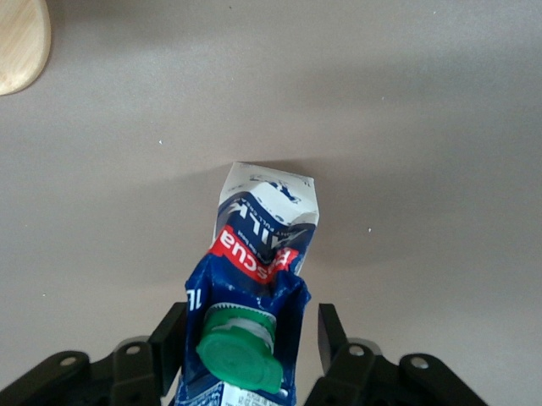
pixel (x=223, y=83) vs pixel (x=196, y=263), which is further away pixel (x=196, y=263)
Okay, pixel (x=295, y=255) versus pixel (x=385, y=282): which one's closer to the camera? pixel (x=295, y=255)
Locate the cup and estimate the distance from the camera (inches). cup not visible
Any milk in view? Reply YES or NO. YES
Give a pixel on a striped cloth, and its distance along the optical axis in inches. not in frame
